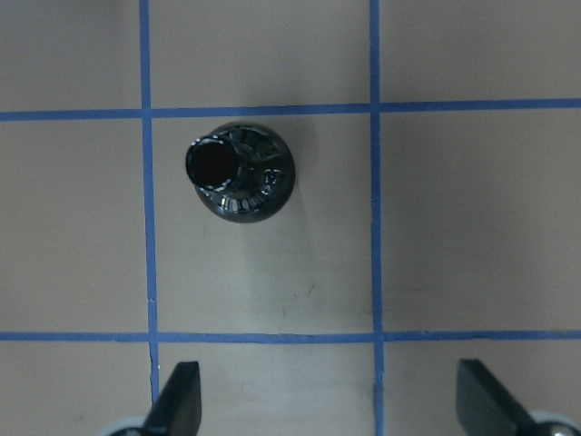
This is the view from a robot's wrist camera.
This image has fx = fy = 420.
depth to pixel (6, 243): 456 millimeters
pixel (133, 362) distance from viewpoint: 458 millimeters
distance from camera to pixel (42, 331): 460 millimeters
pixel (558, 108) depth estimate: 430 millimeters
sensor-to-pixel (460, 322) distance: 445 millimeters
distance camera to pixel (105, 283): 455 millimeters
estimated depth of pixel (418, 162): 438 millimeters
